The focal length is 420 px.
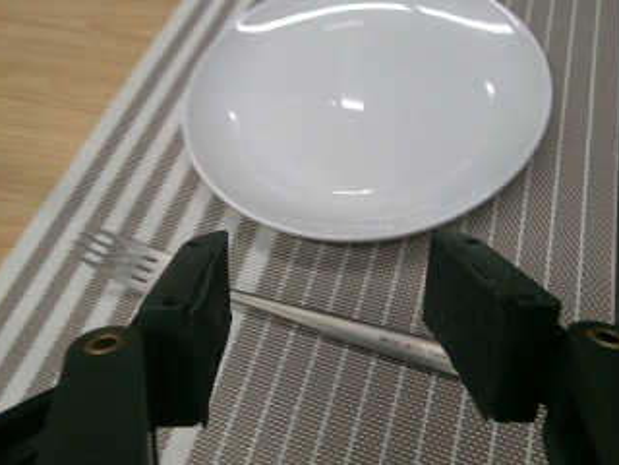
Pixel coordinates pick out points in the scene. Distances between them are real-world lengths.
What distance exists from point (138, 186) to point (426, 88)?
0.180 metres

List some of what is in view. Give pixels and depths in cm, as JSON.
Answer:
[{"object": "fork", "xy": [271, 307], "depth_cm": 19.8}, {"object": "placemat", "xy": [583, 256], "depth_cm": 19.3}]

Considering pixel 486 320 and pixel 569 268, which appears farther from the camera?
pixel 569 268

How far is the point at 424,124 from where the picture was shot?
0.776ft

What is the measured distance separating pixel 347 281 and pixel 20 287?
7.05 inches

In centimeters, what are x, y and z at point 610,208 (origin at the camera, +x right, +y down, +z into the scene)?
(14.2, -1.1, 20.3)

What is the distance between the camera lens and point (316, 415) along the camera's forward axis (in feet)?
0.577

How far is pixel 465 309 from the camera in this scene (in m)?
0.084

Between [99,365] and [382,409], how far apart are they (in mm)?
139

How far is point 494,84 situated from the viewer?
239 mm

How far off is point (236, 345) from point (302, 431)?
47 mm

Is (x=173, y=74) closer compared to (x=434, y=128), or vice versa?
(x=434, y=128)

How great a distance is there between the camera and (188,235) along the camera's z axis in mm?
226

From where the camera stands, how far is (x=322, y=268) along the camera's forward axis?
0.679ft

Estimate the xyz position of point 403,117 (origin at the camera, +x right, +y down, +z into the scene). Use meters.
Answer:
(0.053, -0.066, 0.242)

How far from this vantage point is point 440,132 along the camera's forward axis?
0.233m

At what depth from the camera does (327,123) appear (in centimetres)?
24.7

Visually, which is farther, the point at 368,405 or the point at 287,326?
the point at 287,326
